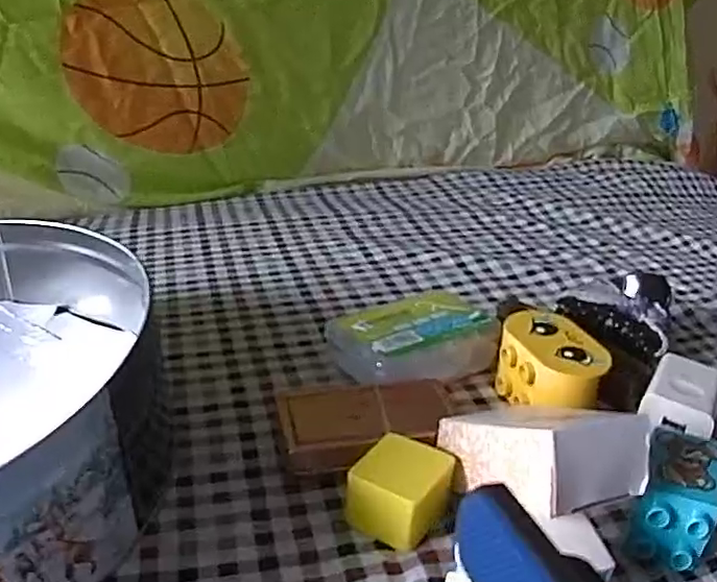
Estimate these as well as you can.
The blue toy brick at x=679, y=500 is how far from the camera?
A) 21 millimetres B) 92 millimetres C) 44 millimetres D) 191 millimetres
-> D)
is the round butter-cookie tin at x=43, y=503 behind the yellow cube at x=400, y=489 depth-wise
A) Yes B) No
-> B)
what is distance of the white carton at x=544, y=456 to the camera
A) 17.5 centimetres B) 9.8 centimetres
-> A)
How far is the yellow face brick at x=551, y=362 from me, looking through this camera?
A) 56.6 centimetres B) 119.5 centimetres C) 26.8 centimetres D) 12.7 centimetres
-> C)
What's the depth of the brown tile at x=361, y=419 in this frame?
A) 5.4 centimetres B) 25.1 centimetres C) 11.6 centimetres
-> B)
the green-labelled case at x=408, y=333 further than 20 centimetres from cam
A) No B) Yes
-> B)
